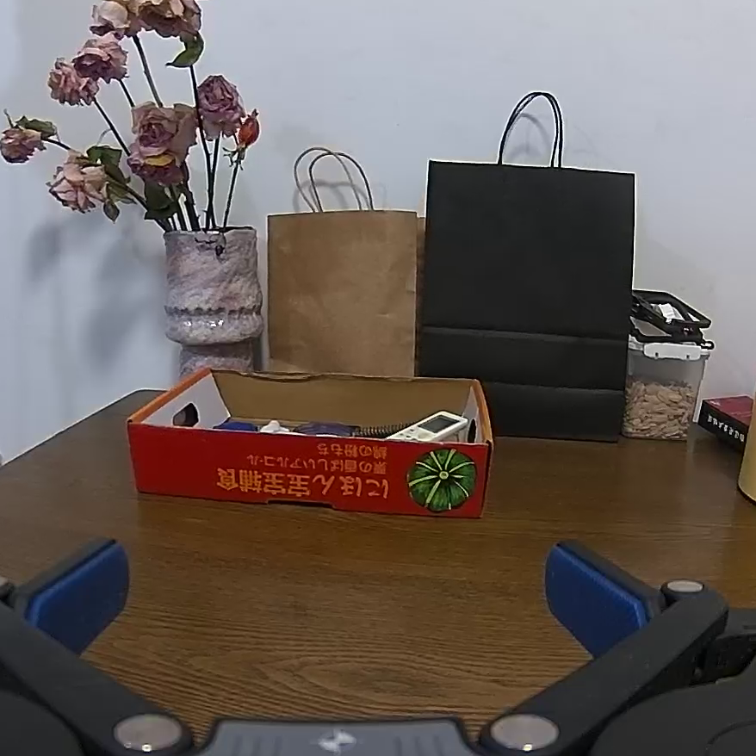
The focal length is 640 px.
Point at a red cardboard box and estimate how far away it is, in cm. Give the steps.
Pixel: (176, 446)
Opposite edges: (128, 430), (490, 449)
Apparent size = √((490 - 128)² + (449 - 430)²) = 362 px
True size ≈ 32.3 cm
Depth = focal length × true size / apparent size = 640 × 32.3 / 362 = 57.1 cm
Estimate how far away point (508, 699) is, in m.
0.319
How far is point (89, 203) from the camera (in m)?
0.711
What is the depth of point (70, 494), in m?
0.576
